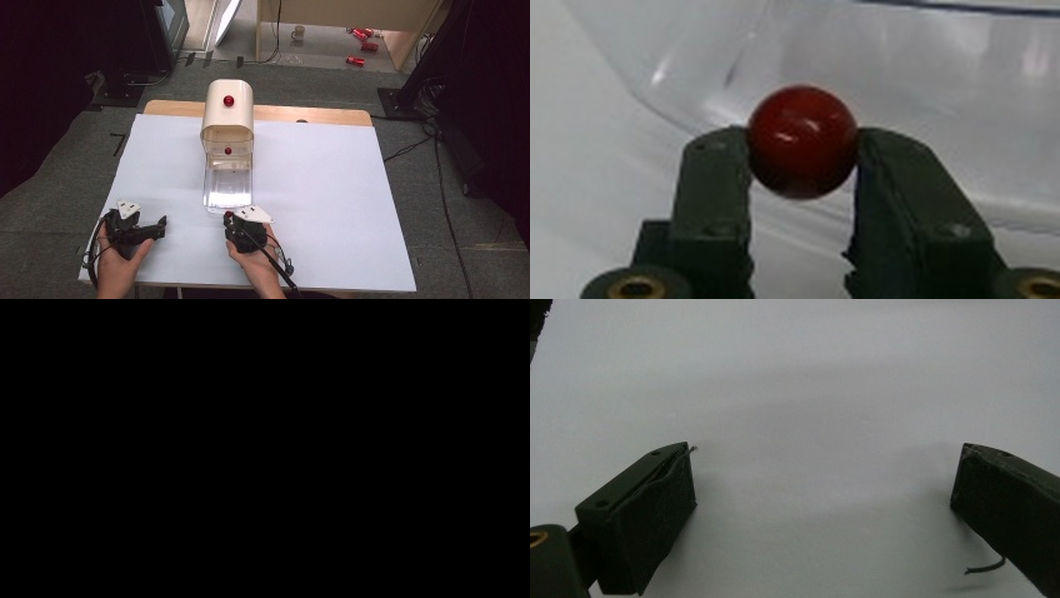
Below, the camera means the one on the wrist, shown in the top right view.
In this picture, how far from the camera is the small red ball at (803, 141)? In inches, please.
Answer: about 3.7 in
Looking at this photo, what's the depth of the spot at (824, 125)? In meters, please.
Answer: about 0.094 m
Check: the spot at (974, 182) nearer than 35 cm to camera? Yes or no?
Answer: yes
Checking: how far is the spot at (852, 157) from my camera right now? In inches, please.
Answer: about 3.8 in
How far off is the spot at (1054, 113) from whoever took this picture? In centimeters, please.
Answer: about 15.2 cm
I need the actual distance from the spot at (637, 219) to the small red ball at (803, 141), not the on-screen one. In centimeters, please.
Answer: about 7.6 cm
